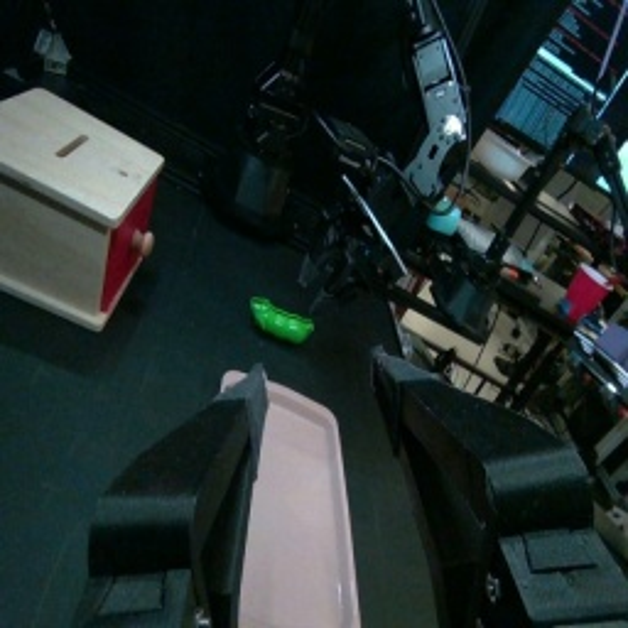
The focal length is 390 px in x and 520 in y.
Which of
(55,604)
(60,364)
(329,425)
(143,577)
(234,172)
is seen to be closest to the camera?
(143,577)

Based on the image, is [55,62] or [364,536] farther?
[55,62]

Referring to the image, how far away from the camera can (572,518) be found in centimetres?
7.2

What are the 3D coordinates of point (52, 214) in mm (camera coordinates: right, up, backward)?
(-233, 68, -337)

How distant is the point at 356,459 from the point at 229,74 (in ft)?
1.836

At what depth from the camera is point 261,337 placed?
0.488m

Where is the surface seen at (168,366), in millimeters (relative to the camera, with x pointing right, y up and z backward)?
(-149, -38, -390)

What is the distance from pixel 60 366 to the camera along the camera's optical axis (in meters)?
0.336

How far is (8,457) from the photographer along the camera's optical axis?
0.907 ft

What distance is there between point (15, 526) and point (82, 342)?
138mm

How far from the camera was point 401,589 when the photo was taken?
0.367 m

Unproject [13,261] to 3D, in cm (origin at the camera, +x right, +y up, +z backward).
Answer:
(-28.1, 3.9, -35.5)

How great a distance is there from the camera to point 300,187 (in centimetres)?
78.0

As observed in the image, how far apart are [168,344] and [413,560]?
308mm

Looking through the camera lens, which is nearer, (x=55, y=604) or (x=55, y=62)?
(x=55, y=604)

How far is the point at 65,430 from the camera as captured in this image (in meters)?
0.306

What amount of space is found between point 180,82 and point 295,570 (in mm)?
660

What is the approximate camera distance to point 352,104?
70.7cm

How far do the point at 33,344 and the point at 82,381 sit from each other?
0.050 m

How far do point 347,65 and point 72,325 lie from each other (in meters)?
0.547

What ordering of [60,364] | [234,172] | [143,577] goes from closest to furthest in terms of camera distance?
[143,577]
[60,364]
[234,172]

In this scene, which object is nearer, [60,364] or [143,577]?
[143,577]

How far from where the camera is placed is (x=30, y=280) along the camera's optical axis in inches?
14.22
